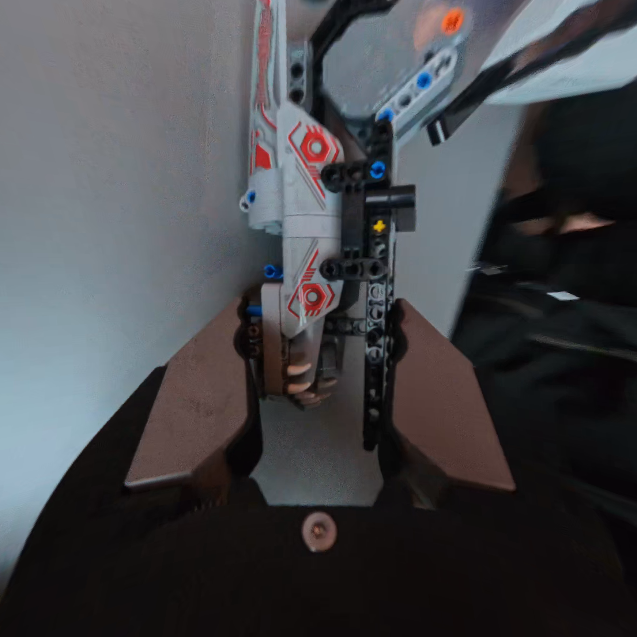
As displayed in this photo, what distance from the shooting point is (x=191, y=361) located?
0.092 meters

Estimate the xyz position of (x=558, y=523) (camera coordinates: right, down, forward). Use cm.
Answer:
(4.4, 3.8, 5.3)

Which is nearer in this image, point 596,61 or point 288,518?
point 288,518

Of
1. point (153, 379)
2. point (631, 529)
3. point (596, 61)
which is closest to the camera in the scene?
point (153, 379)

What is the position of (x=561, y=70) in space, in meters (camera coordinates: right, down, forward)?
(0.108, -0.110, 0.133)

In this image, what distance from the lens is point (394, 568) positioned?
44 millimetres

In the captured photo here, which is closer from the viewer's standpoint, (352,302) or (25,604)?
(25,604)

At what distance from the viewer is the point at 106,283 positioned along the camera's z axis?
0.120 meters

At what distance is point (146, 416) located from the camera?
74mm

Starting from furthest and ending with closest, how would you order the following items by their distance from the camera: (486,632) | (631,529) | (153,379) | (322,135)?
1. (631,529)
2. (322,135)
3. (153,379)
4. (486,632)

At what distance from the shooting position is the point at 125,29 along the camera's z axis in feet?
0.372

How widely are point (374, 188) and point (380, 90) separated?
0.041 metres

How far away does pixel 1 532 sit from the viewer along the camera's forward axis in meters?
0.109

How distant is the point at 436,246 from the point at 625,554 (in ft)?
1.040

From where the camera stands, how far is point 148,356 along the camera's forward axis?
0.132 m

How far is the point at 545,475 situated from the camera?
0.201 ft

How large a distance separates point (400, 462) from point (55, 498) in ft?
0.237

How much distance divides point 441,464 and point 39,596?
0.073 metres

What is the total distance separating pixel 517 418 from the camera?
0.320 metres

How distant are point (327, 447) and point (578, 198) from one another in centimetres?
43.7

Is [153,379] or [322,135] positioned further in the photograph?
[322,135]

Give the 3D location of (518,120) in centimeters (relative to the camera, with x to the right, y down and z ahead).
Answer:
(19.3, -19.0, 28.7)

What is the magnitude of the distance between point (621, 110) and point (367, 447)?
1.335 ft
